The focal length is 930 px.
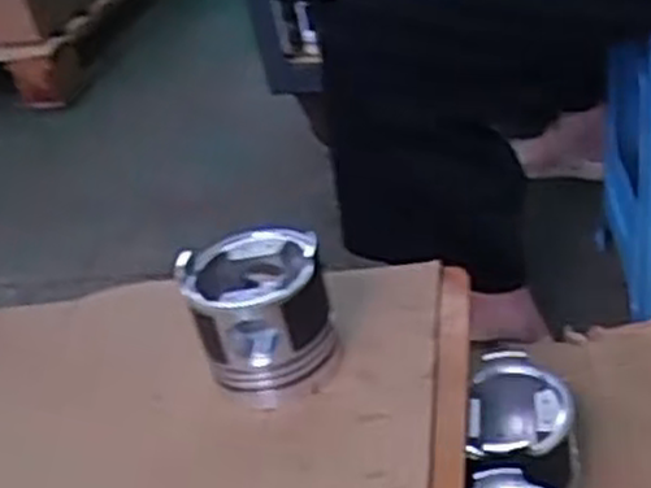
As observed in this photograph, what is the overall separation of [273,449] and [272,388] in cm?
4.8

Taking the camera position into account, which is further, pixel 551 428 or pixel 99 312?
pixel 99 312

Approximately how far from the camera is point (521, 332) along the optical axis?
3.364 feet

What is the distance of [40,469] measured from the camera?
2.358ft

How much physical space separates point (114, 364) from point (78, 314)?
0.299 ft

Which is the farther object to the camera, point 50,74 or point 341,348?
point 50,74

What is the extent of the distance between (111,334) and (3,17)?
3.900ft

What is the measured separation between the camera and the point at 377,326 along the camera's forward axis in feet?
2.520

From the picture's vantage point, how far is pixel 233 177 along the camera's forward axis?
1.510 metres

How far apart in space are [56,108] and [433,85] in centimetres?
120.9

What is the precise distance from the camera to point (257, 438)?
707 mm

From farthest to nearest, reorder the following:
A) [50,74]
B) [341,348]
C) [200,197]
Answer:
[50,74] > [200,197] > [341,348]

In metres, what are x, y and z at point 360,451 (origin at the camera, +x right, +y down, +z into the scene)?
(0.028, 0.143, 0.673)

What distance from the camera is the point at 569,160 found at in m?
1.446

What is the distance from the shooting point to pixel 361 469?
0.660m

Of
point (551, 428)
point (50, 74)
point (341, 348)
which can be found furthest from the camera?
point (50, 74)

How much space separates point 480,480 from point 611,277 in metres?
0.724

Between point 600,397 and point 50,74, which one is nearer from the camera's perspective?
point 600,397

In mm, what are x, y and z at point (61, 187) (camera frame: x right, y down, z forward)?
(-446, -105, 1745)

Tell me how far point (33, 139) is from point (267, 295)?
1.285 m

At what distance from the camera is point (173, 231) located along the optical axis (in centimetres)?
152.0

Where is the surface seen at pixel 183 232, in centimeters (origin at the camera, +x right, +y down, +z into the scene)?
(-20.9, -2.1, 151.7)

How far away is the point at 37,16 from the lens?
1885 millimetres
